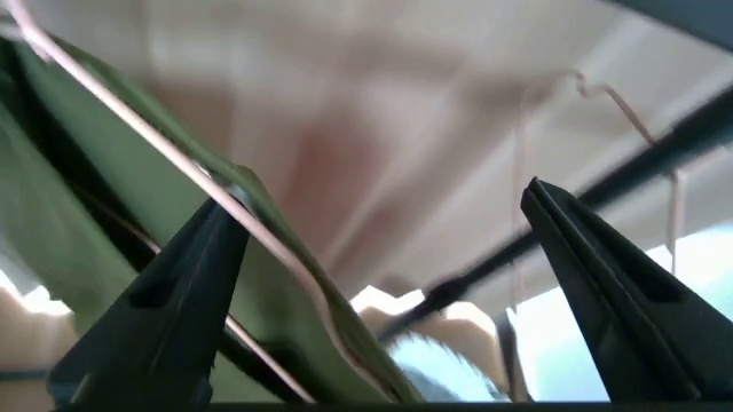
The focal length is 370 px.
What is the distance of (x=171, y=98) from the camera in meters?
0.395

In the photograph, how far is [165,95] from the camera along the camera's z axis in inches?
15.37

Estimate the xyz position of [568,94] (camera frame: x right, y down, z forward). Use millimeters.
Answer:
(273, -148, 494)

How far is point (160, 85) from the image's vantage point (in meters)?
0.375

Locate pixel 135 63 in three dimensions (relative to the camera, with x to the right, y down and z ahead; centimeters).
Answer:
(-21.8, -13.5, 34.9)

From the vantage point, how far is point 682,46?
45.0 centimetres

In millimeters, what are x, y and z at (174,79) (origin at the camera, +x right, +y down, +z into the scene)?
(-191, -126, 370)

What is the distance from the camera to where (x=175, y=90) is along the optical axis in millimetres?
384

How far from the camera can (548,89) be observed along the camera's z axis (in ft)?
1.579

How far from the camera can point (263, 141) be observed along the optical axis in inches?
18.85

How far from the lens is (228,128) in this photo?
44.5 cm

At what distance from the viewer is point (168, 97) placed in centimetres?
39.4
